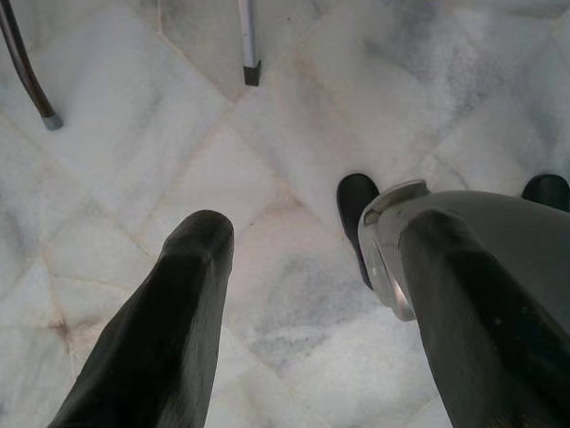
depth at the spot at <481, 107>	57.3 cm.
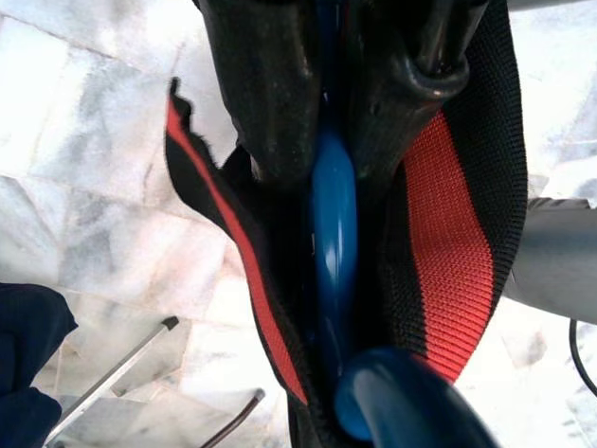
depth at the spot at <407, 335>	7.1 cm.
